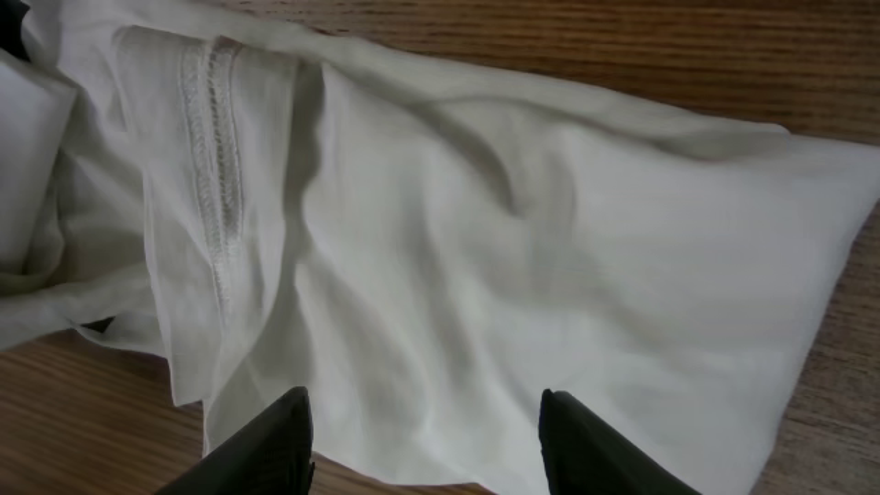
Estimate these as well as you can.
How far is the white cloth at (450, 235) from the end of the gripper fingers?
67 mm

